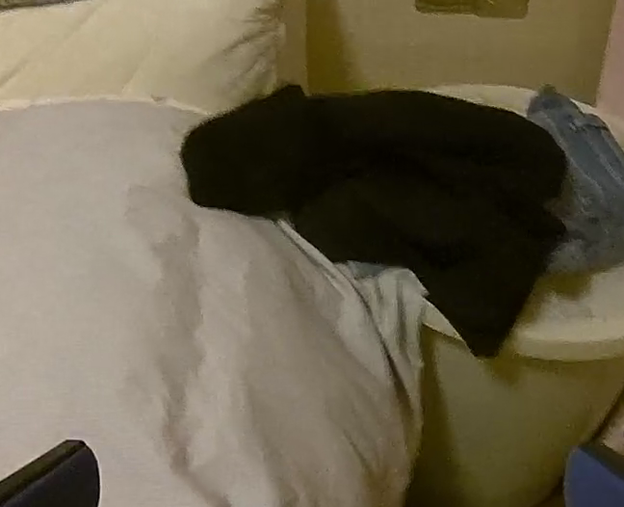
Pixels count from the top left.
Work out how far pixel x=189, y=334 is from the camera's viewpoint. Measure in inches.

22.5

In this photo, does pixel x=529, y=414 lie less than 60 inches from the point the shot was taken from?

yes

Pixel x=529, y=414 to pixel x=377, y=30, how far in inches?

23.1

